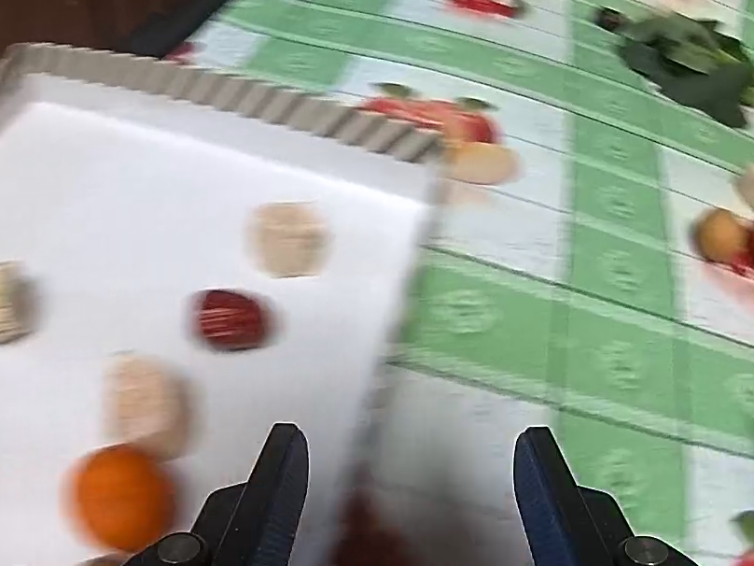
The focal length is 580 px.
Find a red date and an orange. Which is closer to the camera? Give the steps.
Red date: at (230, 321), depth ~ 18.2 cm
Orange: at (122, 494), depth ~ 13.4 cm
Compare the depths: 13.4 < 18.2
Closer: orange
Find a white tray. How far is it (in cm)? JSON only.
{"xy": [122, 199], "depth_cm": 22.2}
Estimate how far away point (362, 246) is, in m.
0.232
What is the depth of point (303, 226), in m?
0.208
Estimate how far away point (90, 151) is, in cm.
23.3
